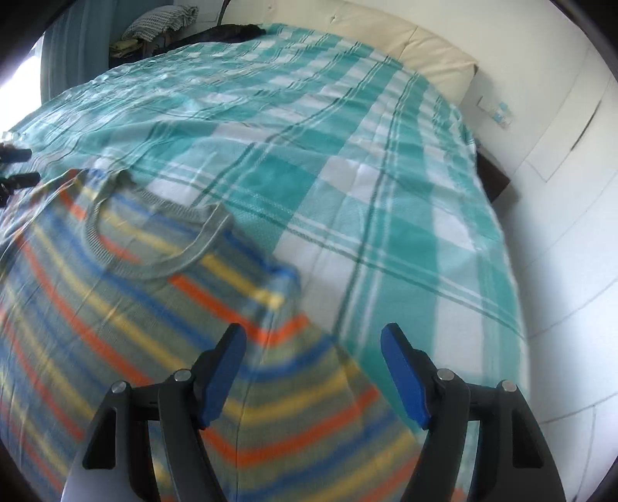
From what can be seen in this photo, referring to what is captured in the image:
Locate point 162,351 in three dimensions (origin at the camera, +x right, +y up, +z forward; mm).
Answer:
(-107, -62, 138)

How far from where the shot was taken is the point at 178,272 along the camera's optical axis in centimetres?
17.3

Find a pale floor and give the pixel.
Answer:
(559, 309)

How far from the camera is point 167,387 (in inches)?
2.45

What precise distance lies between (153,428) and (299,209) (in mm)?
242

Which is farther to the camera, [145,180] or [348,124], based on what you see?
[348,124]

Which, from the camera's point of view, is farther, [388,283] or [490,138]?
[490,138]

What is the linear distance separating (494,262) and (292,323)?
0.332 m

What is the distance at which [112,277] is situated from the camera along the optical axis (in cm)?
15.2

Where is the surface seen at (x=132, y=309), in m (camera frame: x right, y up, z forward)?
(-0.141, -0.035, 0.145)

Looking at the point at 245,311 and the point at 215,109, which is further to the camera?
the point at 215,109

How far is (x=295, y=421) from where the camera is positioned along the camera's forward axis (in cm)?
14.0

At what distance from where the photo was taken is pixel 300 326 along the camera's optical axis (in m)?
0.174

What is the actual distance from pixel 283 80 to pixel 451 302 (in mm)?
806

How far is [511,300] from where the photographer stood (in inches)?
10.28

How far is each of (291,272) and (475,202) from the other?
0.454 m

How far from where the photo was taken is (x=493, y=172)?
0.954 metres

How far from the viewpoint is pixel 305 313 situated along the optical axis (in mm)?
188
